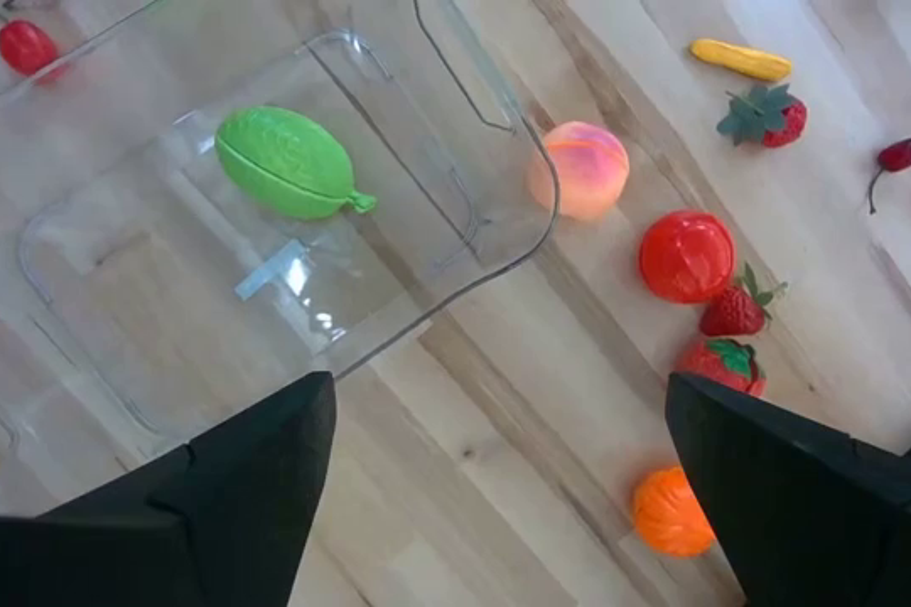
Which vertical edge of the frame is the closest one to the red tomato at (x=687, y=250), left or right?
right
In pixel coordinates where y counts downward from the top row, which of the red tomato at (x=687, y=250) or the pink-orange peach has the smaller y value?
the pink-orange peach
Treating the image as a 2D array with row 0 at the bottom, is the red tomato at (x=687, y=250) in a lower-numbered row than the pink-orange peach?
yes
